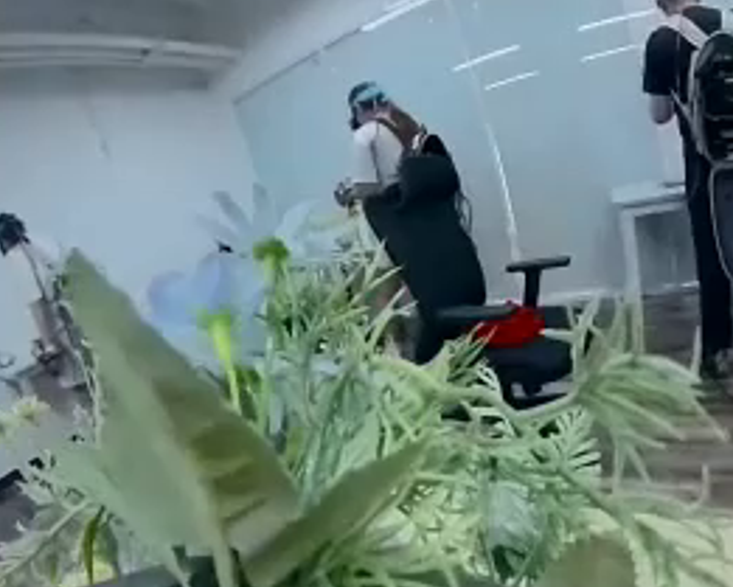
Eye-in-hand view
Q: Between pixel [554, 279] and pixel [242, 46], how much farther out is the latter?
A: 0.68 metres
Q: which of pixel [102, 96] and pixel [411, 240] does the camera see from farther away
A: pixel [102, 96]
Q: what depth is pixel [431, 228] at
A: 1.73 metres
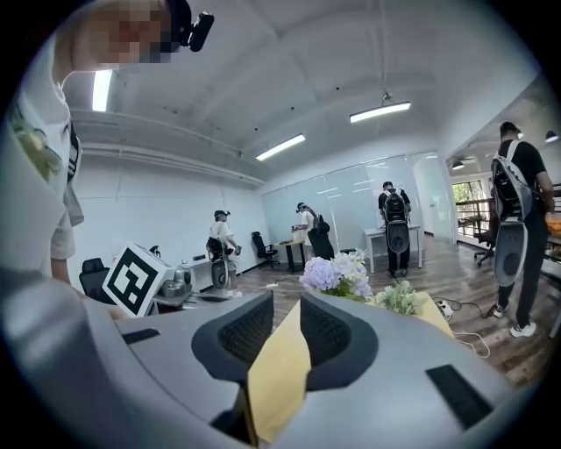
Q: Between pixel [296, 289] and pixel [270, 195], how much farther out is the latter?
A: 2.33 metres
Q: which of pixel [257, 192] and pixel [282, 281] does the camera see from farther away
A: pixel [257, 192]
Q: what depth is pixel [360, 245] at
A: 3.41 metres
